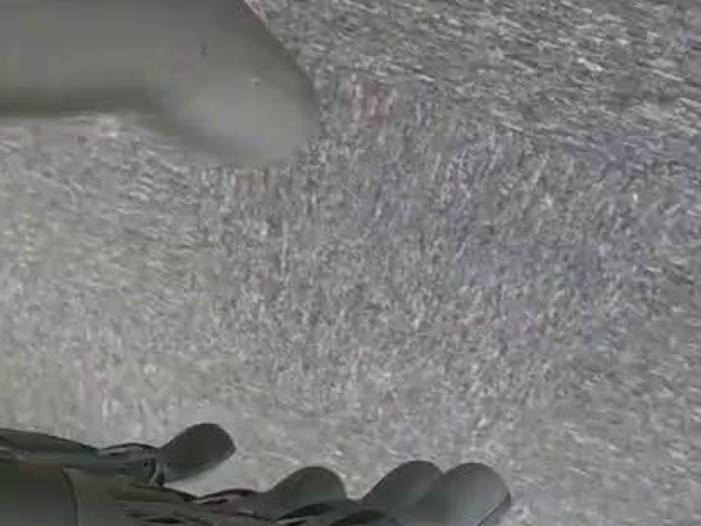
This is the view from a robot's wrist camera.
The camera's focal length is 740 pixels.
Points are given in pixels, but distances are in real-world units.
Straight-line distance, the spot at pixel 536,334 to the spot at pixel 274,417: 41.0 cm.
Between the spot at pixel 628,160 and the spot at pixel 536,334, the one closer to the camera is the spot at pixel 628,160.
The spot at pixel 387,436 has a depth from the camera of 96.0 cm.
